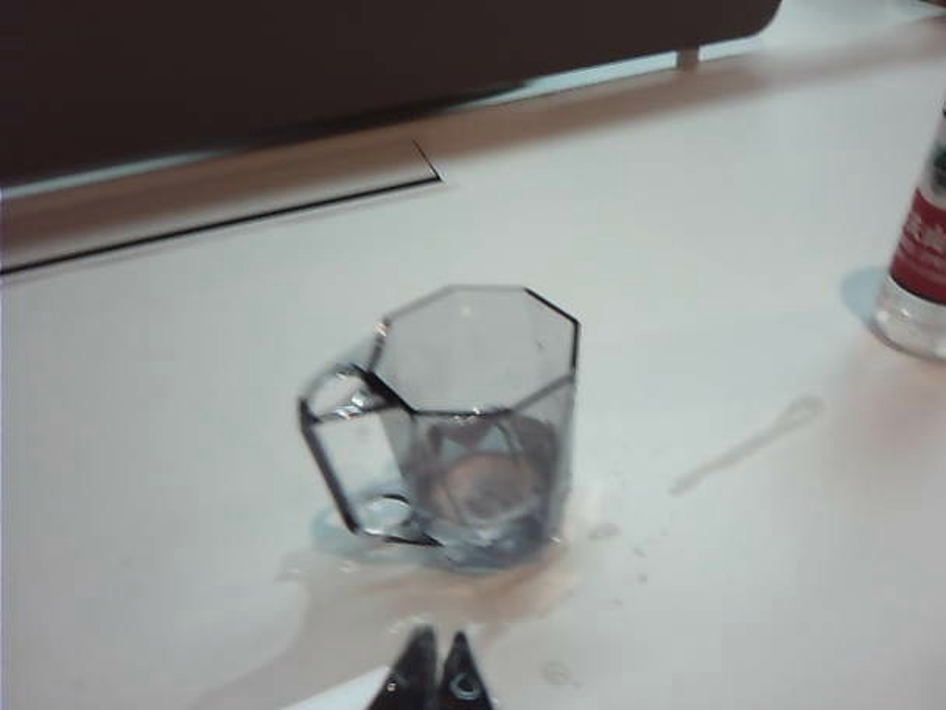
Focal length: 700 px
Compute the distance between the fingertips and the mug at 464,377. 0.221 meters away.
How far do I need to slide sideways to line up with the bottle at 935,312? It's 0.230 meters to the right.
Advance the TCP 0.2 meters along its approach direction: would it remain short of the bottle at 935,312? yes
